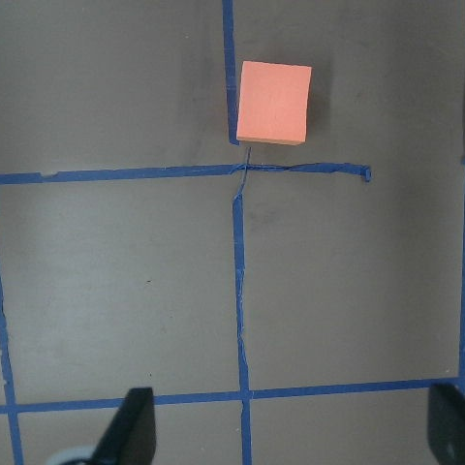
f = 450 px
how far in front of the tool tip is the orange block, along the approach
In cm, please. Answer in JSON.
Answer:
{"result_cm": 23.6}
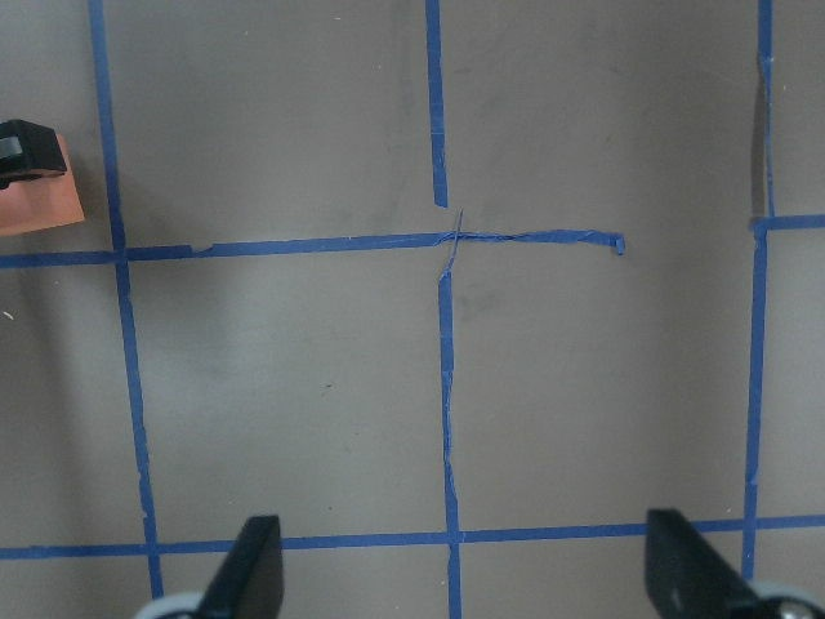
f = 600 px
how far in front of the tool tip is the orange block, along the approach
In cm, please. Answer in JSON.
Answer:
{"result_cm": 24.0}
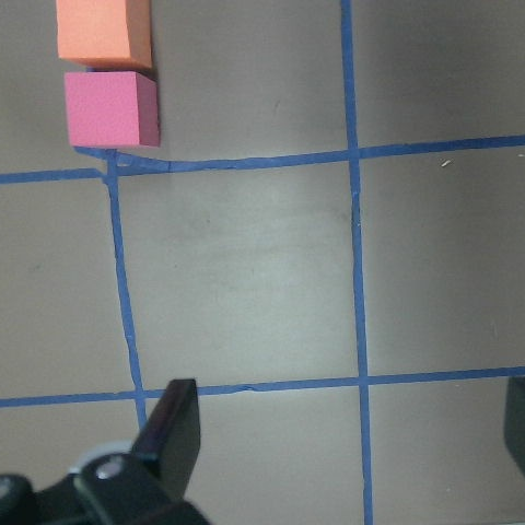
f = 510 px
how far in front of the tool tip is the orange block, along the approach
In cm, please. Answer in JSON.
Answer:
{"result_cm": 29.1}
